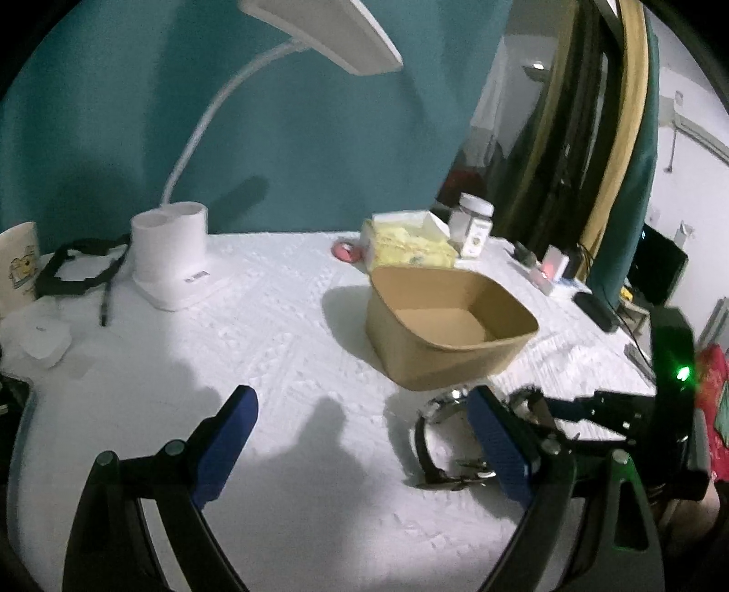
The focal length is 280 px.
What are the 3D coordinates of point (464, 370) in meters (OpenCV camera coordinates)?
(0.086, 0.050, 0.219)

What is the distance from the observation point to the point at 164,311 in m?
0.215

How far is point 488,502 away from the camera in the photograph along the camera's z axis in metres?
0.142

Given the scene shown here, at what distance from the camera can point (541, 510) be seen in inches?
1.72

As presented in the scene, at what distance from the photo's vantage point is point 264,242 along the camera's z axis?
0.377 meters

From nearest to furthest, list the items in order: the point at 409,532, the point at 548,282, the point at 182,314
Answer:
the point at 409,532 < the point at 182,314 < the point at 548,282

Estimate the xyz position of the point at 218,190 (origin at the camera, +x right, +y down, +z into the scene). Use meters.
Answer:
(-0.197, -0.165, 0.324)

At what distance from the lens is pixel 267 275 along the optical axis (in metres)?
0.308

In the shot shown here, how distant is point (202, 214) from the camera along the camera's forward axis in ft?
0.823

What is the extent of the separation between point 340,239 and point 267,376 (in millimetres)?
299

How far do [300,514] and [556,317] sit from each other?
0.467 meters

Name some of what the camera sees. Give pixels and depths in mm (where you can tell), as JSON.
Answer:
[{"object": "black strap", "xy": [78, 269]}, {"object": "jar", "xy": [474, 223], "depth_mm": 457}, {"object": "white desk lamp", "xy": [169, 255], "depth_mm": 226}, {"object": "mug", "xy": [18, 264]}, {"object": "silver watch", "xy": [438, 437], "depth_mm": 184}]

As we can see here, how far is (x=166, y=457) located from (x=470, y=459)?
0.187 meters

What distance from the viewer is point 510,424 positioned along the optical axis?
0.078m

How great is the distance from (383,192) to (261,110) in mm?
235

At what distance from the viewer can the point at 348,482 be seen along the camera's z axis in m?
0.144

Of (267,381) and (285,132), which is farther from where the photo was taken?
(285,132)

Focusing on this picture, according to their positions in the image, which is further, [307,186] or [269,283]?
[307,186]
